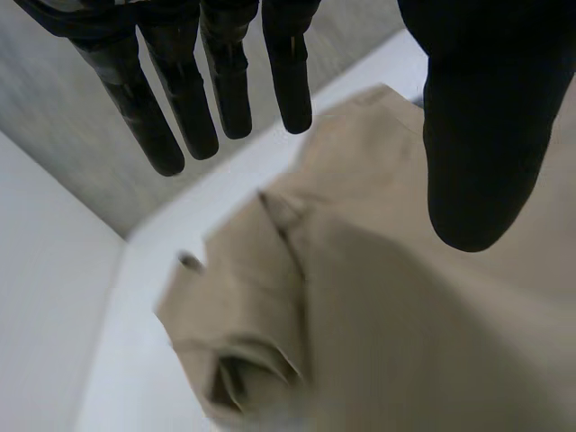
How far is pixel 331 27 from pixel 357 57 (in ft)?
0.268

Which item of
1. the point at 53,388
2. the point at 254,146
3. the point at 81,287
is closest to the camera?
the point at 53,388

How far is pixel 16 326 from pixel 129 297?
140mm

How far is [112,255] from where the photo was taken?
2.204ft

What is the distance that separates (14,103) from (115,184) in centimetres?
21.0

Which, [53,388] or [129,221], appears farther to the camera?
[129,221]

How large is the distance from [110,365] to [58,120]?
1.527ft

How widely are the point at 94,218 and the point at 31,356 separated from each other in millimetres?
340

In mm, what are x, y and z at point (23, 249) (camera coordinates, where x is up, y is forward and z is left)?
(-44, 503, 381)

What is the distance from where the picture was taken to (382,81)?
594mm

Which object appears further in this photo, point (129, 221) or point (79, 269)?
point (129, 221)

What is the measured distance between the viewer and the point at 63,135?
65.2 centimetres

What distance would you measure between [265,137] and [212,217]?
0.237 m

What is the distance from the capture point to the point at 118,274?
626mm

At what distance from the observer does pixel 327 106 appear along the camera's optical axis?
0.662m

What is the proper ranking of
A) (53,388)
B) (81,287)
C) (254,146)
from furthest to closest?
(254,146), (81,287), (53,388)

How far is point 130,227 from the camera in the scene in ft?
2.480

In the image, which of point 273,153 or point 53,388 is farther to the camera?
point 273,153

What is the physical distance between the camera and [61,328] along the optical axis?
18.50 inches

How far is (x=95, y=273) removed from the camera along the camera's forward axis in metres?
0.601

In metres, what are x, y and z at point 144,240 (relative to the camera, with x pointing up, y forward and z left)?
(-0.042, 0.678, 0.278)

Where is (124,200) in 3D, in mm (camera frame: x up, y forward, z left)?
(39, 731, 341)

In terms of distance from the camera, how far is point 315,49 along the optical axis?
27.86 inches
